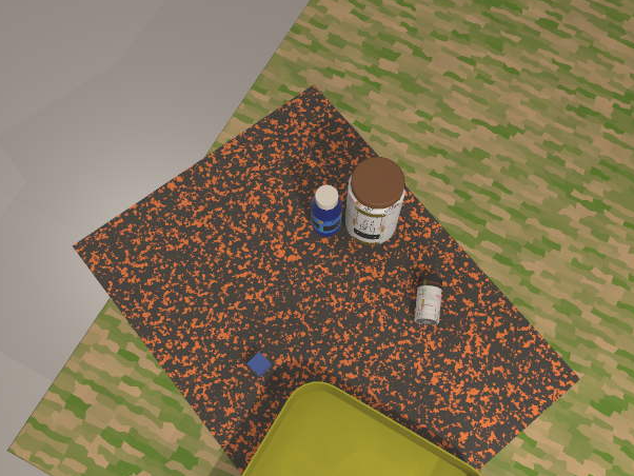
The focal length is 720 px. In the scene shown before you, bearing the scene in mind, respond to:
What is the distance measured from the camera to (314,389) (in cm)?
93.3

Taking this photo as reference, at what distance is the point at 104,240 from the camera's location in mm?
1027

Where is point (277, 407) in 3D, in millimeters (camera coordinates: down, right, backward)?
(221, -52, -943)

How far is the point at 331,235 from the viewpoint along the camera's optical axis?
1026 millimetres

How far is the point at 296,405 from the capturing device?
94.0 centimetres

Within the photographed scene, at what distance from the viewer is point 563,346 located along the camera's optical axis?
0.97 metres

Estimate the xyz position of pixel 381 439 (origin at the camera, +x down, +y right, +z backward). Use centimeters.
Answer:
(26.1, 8.4, -92.4)

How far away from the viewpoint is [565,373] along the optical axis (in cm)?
95.7

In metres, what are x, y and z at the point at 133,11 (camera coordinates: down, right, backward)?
(-0.608, -0.491, -1.995)

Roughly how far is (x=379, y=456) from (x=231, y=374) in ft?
0.73

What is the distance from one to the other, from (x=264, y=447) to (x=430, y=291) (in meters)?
0.30

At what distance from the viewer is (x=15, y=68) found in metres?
1.93

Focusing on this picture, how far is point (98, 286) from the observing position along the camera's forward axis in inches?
67.52

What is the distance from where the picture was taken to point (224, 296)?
99.8 centimetres
